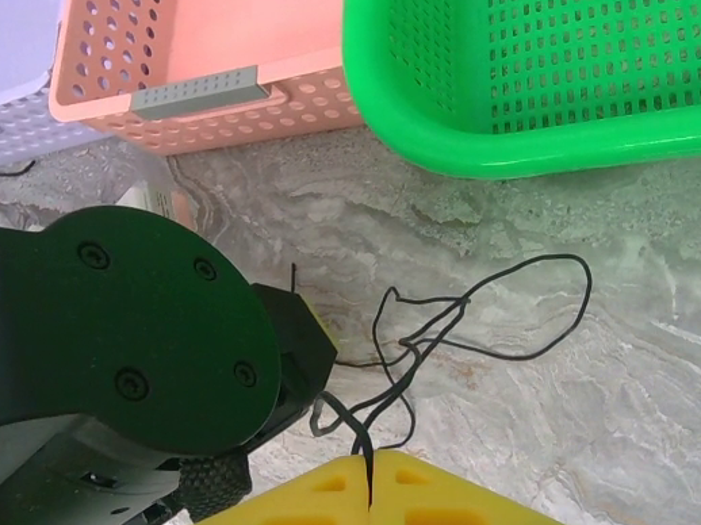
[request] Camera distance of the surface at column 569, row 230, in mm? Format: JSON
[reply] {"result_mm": 266}
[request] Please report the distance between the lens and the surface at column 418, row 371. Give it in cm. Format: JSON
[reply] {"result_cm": 27.7}
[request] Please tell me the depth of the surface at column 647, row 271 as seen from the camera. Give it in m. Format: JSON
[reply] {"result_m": 0.247}
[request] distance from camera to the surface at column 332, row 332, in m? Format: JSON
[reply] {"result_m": 0.301}
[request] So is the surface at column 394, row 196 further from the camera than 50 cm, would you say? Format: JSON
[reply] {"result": false}
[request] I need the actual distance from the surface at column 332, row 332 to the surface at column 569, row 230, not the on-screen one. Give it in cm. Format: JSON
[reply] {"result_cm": 13.8}
